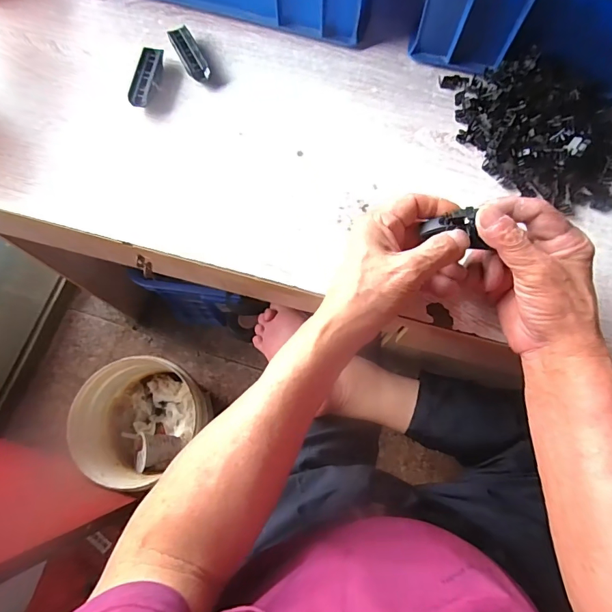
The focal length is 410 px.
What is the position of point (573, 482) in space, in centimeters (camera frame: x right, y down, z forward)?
(18.7, 12.3, 28.9)

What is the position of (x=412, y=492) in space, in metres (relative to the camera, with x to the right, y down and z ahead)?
(0.113, 0.198, 0.440)

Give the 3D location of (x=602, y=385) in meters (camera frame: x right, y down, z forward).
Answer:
(0.203, 0.055, 0.283)

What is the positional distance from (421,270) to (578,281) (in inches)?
4.48

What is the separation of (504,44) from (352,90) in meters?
0.152

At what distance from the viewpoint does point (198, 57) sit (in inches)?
16.93

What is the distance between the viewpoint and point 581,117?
15.28 inches

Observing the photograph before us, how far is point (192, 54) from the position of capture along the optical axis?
431 millimetres

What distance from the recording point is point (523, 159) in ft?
1.312

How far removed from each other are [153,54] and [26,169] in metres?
0.174

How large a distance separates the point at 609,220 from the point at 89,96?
53.9cm

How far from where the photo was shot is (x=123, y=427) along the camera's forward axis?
3.324 ft

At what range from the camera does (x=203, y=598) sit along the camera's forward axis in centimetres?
28.7

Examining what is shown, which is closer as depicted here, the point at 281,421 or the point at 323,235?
the point at 281,421

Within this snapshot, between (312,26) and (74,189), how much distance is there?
0.302 meters

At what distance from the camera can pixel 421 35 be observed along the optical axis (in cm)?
42.1

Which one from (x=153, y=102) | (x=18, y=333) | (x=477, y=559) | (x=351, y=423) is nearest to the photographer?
(x=477, y=559)

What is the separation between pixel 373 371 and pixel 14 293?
3.785ft

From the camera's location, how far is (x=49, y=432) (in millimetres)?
1097

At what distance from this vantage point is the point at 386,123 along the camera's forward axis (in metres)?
0.426

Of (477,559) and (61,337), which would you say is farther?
(61,337)

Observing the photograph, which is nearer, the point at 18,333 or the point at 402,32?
the point at 402,32

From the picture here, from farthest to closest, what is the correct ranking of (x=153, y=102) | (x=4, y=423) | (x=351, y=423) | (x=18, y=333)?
(x=18, y=333) > (x=4, y=423) > (x=351, y=423) > (x=153, y=102)
